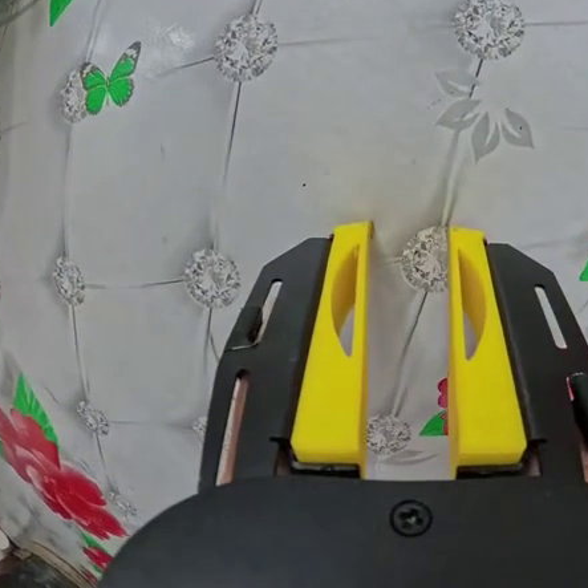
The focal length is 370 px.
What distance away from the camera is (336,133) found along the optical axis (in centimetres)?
14.3

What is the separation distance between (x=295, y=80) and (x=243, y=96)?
0.024 meters

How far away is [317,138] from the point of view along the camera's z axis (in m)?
0.146

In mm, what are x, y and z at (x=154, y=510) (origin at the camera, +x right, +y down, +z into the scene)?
(-118, 166, 268)

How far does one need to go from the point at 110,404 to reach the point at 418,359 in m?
0.196

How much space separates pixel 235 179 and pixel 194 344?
87 mm

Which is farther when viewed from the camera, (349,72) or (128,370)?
(128,370)

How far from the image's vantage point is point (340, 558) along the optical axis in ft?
0.161

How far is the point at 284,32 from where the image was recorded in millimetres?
135

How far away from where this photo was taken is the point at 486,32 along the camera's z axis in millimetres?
110

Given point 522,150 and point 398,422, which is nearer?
point 522,150

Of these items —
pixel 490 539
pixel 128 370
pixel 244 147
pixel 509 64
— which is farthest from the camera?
pixel 128 370

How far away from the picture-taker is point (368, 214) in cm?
15.0

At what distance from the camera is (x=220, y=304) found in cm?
18.6

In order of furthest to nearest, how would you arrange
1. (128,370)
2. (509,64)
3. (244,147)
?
(128,370)
(244,147)
(509,64)

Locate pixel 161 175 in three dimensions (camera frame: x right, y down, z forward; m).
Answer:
(-0.066, -0.053, 0.174)

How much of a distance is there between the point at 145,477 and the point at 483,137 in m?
0.298

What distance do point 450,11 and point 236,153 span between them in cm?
10.9

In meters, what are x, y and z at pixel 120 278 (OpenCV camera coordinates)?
(-0.095, -0.006, 0.200)

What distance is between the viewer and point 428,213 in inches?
5.62

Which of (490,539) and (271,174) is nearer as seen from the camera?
(490,539)

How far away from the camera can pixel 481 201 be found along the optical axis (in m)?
0.134

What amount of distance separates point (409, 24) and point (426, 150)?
0.177 ft
